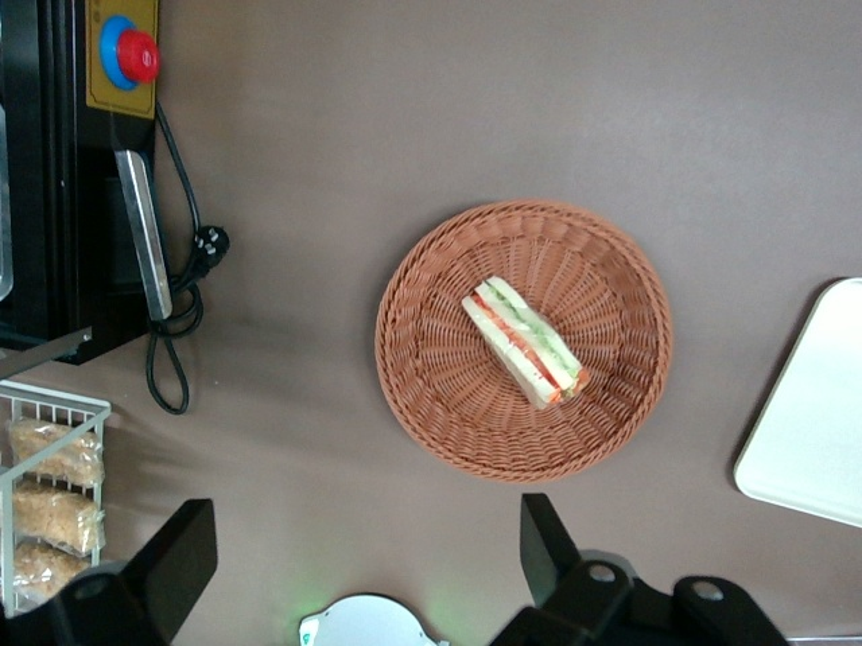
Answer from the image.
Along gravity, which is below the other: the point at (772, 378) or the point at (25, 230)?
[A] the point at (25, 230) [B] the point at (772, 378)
[B]
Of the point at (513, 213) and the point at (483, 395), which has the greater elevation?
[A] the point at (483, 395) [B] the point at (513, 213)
[B]
